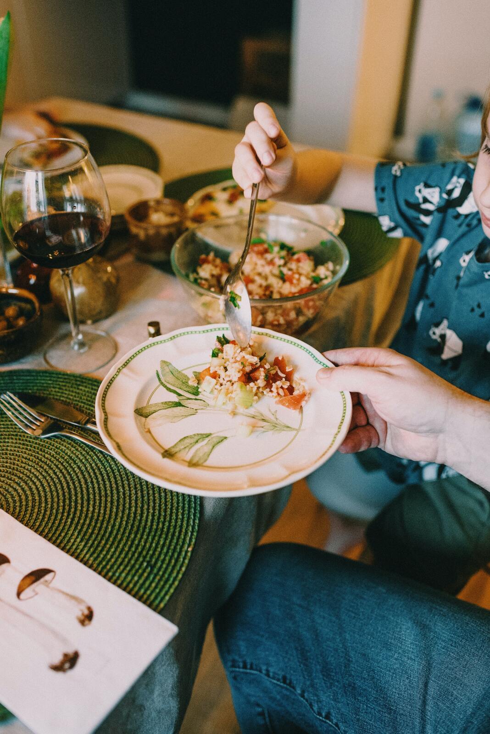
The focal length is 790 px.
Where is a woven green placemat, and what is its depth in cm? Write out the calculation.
Pixel: (352, 232)
Opposite edges: (169, 181), (394, 254)
Size in the image = √((394 - 169)² + (254 - 181)²) = 237 px
Real size ≈ 35.2 cm
Distance = focal length × real size / size in the image = 790 × 35.2 / 237 = 117.3 cm
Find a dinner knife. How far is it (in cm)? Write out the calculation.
Pixel: (59, 411)
Opposite edges: (19, 395), (97, 429)
Size in the image = √((97 - 19)² + (429 - 395)²) = 85 px
Real size ≈ 8.8 cm
Distance = focal length × real size / size in the image = 790 × 8.8 / 85 = 81.8 cm
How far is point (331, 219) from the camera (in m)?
1.154
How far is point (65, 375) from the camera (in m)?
0.890
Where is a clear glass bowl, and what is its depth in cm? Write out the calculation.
Pixel: (270, 230)
Opposite edges: (171, 256), (342, 277)
Size in the image = √((342 - 171)² + (277 - 256)²) = 172 px
Real size ≈ 22.3 cm
Distance = focal length × real size / size in the image = 790 × 22.3 / 172 = 102.4 cm
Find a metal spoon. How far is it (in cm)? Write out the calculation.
Pixel: (239, 288)
Opposite edges: (236, 341), (261, 165)
Size in the image = √((261 - 236)² + (341 - 165)²) = 178 px
Real size ≈ 20.0 cm
Distance = focal length × real size / size in the image = 790 × 20.0 / 178 = 88.8 cm
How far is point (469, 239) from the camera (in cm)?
101.7
